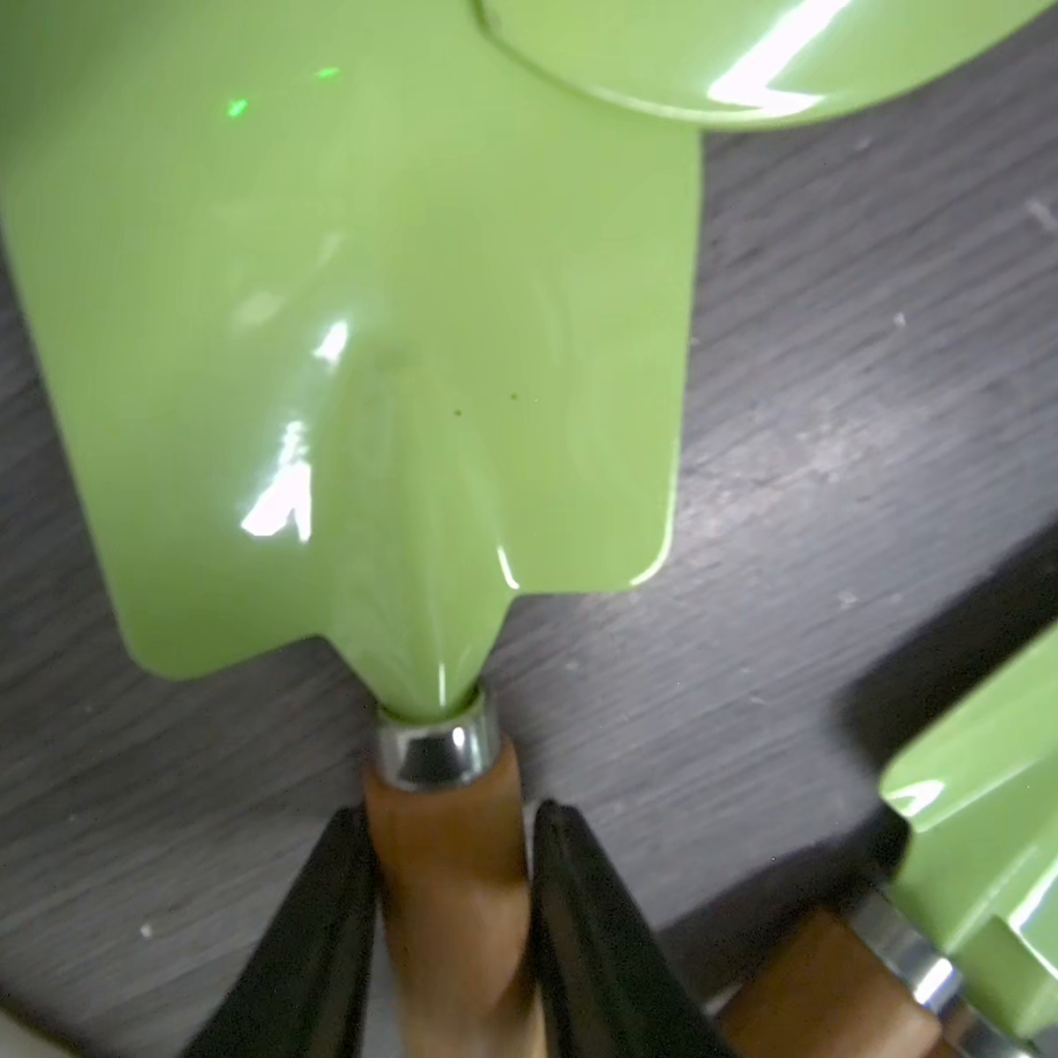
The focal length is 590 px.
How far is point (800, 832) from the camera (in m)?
0.104
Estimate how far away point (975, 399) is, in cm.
7.8
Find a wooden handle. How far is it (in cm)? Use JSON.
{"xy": [450, 835], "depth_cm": 7.3}
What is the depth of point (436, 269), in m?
0.063
